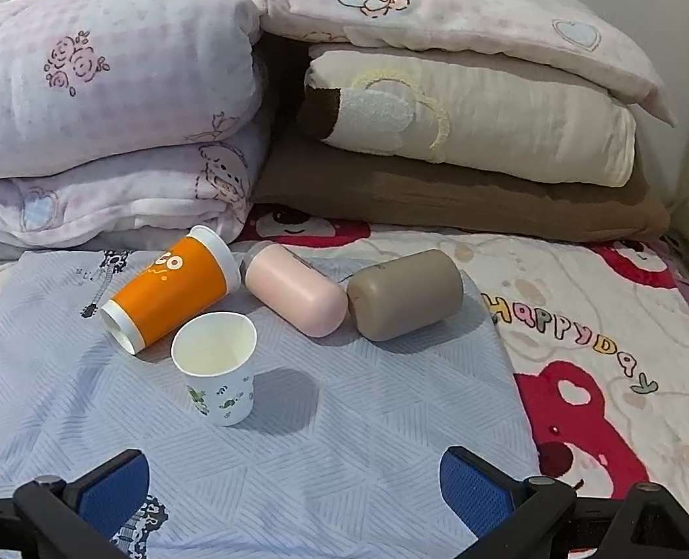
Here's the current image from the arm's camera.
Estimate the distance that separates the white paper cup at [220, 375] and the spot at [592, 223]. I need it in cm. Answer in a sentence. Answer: The straight-line distance between the white paper cup at [220, 375] and the spot at [592, 223] is 61 centimetres.
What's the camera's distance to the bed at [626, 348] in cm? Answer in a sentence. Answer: The depth of the bed at [626, 348] is 56 centimetres.
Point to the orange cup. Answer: [167, 296]
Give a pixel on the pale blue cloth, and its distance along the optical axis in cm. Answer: [298, 480], 36 centimetres
